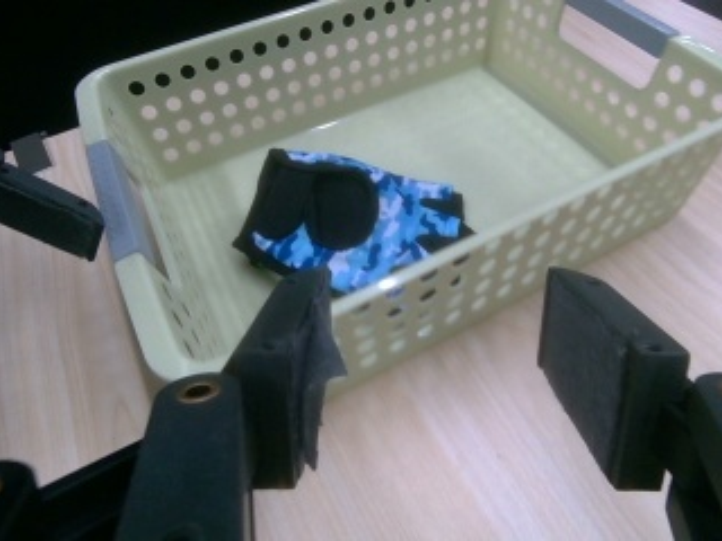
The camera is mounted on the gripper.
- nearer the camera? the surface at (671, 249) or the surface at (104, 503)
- The surface at (104, 503).
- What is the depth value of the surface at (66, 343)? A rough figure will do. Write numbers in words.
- Twenty-seven centimetres.
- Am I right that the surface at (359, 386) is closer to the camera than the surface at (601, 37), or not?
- Yep.
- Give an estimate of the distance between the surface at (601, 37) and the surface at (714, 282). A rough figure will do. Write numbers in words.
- Twenty-five centimetres.
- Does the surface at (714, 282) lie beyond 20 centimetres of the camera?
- Yep.
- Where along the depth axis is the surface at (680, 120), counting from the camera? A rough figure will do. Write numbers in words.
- Twenty-six centimetres.
